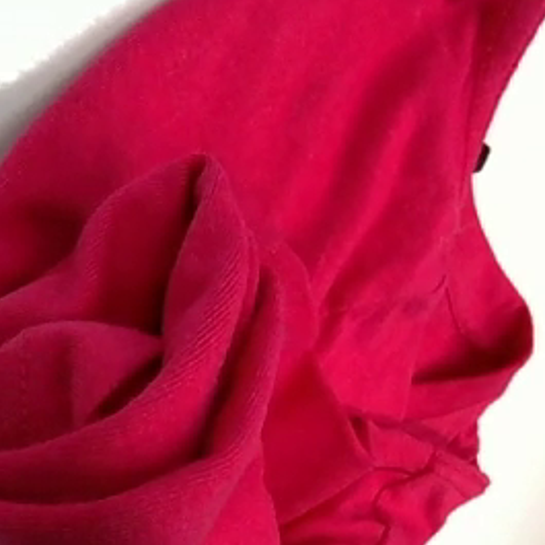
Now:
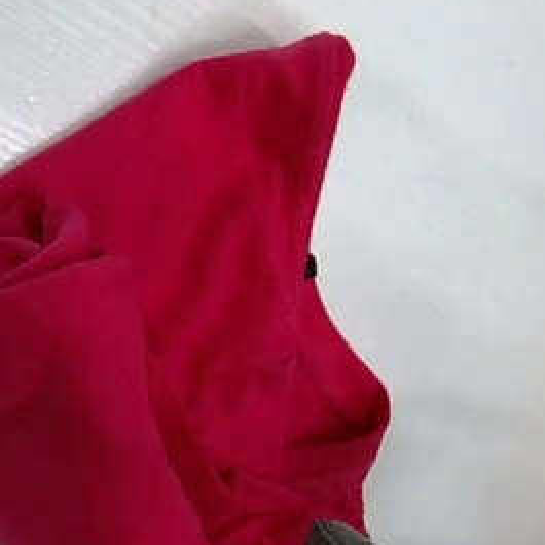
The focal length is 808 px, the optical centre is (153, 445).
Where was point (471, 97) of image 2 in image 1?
out of view
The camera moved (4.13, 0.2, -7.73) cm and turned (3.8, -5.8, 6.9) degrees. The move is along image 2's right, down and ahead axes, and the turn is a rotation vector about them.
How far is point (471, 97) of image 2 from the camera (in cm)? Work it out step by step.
Match in image 1: out of view, so can't triangulate
Depth ≈ 33.7 cm
